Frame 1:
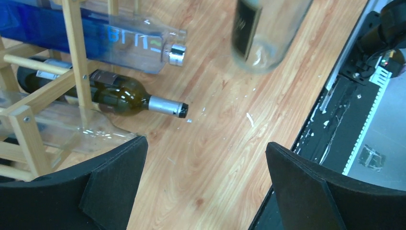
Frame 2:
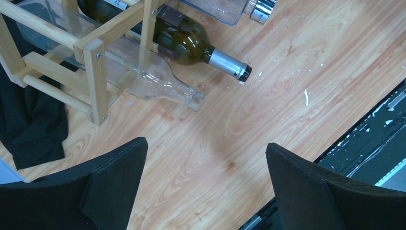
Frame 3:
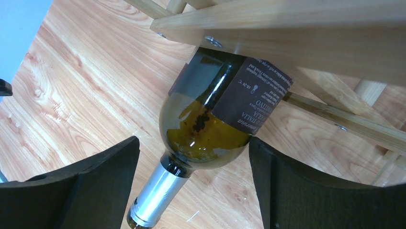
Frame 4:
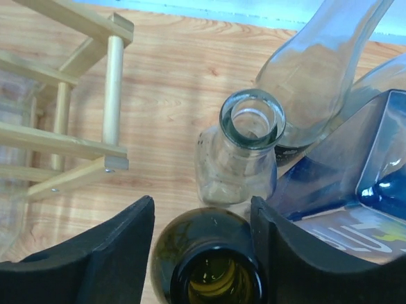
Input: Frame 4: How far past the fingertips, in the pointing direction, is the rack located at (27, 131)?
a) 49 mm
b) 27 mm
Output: a) 49 mm
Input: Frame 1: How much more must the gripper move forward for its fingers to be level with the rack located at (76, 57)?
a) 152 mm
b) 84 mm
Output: a) 152 mm
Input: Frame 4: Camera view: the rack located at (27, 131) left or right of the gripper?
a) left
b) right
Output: a) left
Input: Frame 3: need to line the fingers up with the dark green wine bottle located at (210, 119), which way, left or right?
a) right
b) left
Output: a) right
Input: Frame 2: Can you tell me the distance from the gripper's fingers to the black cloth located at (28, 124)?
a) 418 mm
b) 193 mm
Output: a) 418 mm
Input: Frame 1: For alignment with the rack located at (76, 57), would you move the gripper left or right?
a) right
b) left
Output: b) left
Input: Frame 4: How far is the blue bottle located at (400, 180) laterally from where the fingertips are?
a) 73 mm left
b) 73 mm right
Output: b) 73 mm right
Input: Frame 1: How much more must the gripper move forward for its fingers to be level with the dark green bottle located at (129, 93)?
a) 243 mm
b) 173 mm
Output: b) 173 mm
